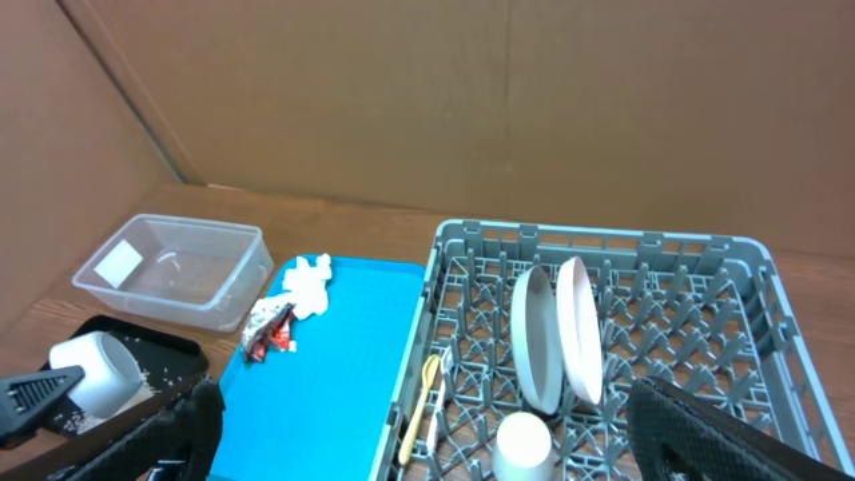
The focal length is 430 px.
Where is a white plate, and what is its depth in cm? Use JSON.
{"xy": [532, 293], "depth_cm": 54.8}
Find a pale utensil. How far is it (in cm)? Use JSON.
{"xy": [432, 362], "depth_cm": 63.7}
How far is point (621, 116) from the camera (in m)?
0.644
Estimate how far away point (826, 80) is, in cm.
52.8
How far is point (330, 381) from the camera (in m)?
0.679
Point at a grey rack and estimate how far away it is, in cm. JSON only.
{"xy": [699, 328], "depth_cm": 63.7}
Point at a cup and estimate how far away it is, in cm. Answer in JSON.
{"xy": [94, 352], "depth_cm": 53.9}
